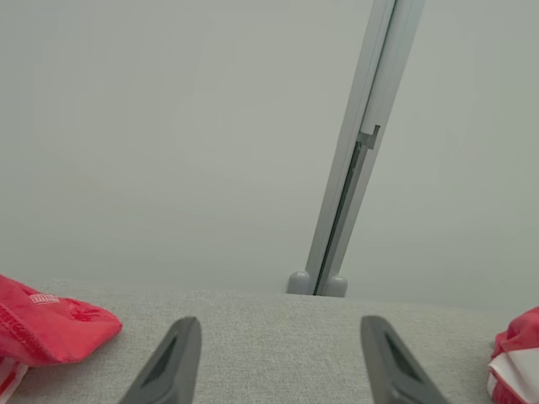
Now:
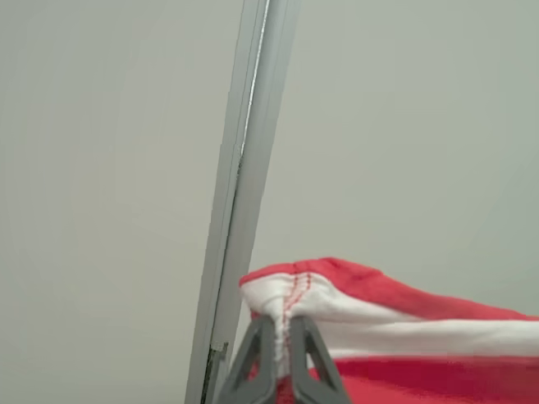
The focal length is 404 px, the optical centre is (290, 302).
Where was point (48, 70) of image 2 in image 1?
out of view
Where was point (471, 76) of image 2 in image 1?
out of view
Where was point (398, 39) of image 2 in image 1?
out of view
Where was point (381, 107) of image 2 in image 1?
out of view
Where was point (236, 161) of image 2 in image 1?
out of view
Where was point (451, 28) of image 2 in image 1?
out of view
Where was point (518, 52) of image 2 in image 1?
out of view
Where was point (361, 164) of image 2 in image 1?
out of view
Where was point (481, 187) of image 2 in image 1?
out of view
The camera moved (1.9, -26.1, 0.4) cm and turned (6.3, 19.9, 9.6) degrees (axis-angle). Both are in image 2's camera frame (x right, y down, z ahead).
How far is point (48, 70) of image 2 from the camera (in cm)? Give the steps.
Match in image 1: out of view, so can't triangulate
Depth by eye ≈ 40.6 cm
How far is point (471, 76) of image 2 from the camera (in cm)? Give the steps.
Match in image 1: out of view, so can't triangulate
Depth by eye ≈ 64.9 cm
